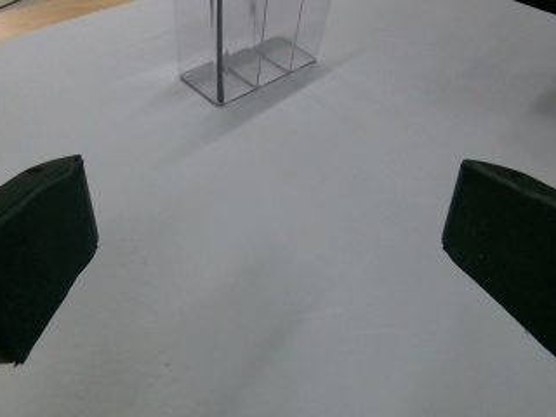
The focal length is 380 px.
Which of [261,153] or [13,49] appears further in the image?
[13,49]

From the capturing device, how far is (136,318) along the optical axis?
18.9 centimetres

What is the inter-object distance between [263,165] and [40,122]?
0.561ft

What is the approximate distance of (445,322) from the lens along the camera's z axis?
0.213 metres

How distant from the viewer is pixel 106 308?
0.623 ft

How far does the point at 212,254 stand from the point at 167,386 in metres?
0.075

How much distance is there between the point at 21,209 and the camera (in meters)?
0.063

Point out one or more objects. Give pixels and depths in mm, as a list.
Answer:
- box (263, 47): 298 mm
- rod (218, 52): 271 mm

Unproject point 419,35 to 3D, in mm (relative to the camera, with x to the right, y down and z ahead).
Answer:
(157, -193, 431)

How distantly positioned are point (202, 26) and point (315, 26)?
112 mm

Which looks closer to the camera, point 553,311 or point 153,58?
point 553,311

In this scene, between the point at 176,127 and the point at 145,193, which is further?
the point at 176,127

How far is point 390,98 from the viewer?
34.6 cm

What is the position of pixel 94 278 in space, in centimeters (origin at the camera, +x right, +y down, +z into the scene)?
(-10.0, 3.9, 19.9)

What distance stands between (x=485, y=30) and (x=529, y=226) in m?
0.481

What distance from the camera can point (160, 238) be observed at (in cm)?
22.1

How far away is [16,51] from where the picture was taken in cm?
32.4

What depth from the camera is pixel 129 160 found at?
0.257m
